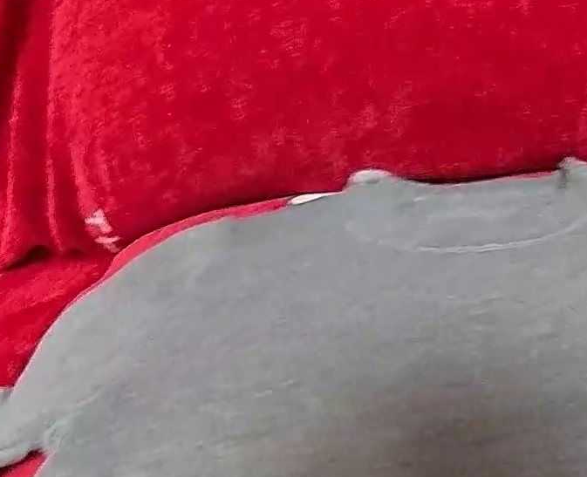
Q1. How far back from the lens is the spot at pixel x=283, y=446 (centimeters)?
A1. 20.3

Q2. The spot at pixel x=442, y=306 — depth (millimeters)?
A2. 240

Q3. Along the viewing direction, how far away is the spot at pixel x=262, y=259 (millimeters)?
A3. 320

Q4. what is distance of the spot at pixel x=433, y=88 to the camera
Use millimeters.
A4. 306

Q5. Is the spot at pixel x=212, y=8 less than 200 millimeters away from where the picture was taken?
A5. no

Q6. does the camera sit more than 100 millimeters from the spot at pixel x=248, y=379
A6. yes

